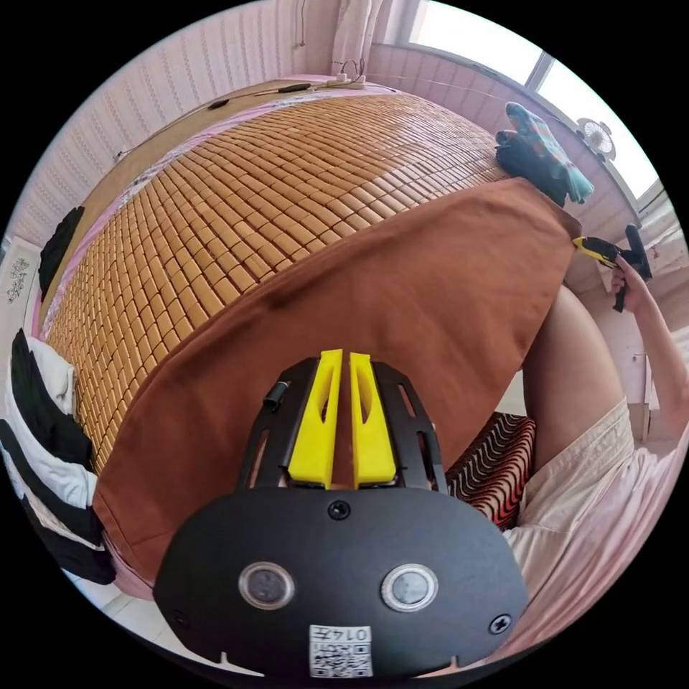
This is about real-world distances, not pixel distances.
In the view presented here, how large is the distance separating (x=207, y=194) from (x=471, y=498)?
64.9 cm

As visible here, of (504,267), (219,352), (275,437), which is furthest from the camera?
(504,267)

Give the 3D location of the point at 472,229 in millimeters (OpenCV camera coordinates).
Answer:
(189, -181, 233)

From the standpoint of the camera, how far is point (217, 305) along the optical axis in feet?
0.67

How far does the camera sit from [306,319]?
18.0 cm

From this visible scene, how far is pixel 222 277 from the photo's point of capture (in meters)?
0.21

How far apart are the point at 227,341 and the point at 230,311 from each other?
0.03 meters

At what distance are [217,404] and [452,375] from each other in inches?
9.00

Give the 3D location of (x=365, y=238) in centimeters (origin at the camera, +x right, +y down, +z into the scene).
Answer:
(2.2, -12.4, 20.3)

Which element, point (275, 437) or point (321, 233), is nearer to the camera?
point (275, 437)

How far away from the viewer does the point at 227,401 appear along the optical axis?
0.529ft

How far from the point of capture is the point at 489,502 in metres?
0.18

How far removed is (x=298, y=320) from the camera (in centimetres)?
17.9

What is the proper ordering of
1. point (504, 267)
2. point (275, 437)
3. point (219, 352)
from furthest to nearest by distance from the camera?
point (504, 267)
point (219, 352)
point (275, 437)

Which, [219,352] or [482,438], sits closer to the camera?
[219,352]

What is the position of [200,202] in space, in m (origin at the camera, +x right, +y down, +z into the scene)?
(-0.256, -0.261, 0.238)

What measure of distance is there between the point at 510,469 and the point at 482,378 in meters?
0.16

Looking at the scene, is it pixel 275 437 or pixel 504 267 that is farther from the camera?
pixel 504 267

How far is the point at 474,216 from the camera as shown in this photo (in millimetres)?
241

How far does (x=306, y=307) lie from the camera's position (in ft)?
0.60

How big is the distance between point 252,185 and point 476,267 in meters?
0.37

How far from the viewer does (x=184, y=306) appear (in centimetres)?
20.3

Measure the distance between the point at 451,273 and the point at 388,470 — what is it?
22.8 centimetres
